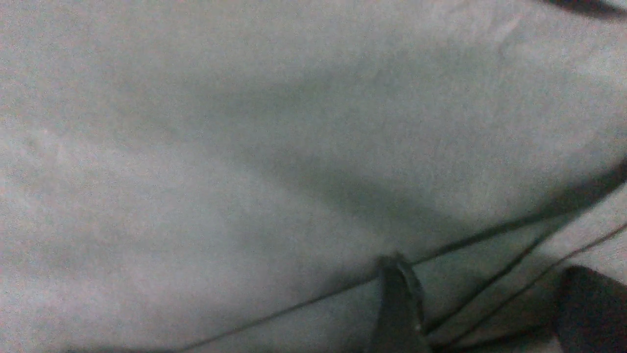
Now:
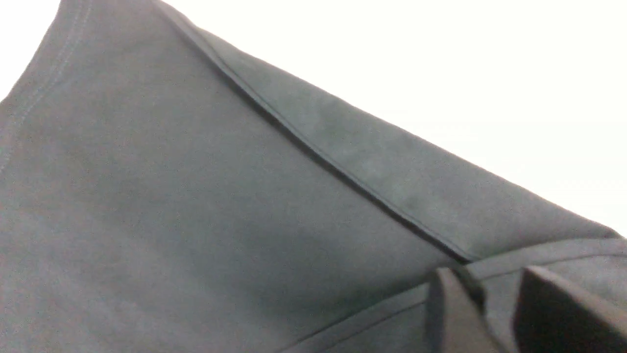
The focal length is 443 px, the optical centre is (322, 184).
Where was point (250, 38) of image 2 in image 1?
out of view
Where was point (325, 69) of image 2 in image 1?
out of view
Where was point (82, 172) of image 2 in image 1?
out of view
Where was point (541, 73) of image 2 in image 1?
out of view
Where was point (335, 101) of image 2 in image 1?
out of view
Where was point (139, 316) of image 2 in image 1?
[60, 150]
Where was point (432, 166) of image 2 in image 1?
out of view
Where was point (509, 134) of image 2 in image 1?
out of view
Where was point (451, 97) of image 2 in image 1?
out of view
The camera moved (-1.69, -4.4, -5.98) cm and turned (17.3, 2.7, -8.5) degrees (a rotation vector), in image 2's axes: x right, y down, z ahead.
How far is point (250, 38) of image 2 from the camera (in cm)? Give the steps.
Match in image 1: out of view, so can't triangulate
Depth by eye ≈ 24.2 cm
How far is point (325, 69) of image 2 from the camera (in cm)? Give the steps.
Match in image 1: out of view, so can't triangulate
Depth by eye ≈ 22.8 cm
